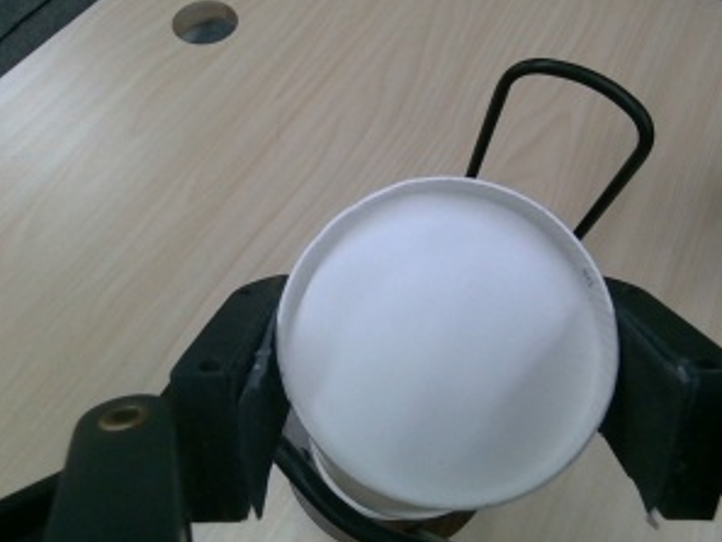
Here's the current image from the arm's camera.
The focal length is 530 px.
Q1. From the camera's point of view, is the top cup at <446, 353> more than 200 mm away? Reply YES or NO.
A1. NO

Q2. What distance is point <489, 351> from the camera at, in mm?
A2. 81

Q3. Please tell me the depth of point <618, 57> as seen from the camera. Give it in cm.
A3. 39.4

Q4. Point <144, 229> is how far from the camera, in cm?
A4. 32.7

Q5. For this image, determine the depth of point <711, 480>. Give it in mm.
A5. 69

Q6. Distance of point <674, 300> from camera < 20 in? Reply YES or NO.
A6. YES

